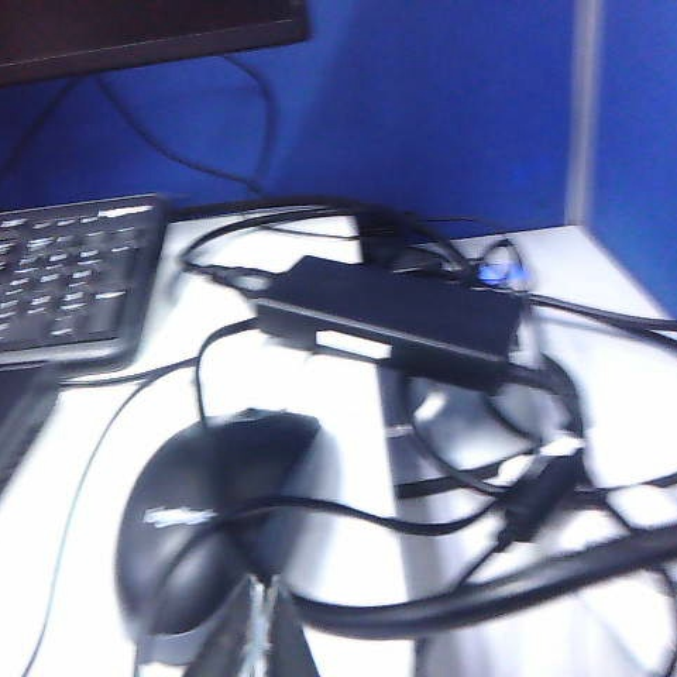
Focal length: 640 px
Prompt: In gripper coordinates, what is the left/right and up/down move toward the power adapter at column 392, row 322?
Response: 3.8 centimeters to the right, 7.1 centimeters down

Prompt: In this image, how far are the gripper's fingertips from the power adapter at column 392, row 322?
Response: ~21.7 centimeters

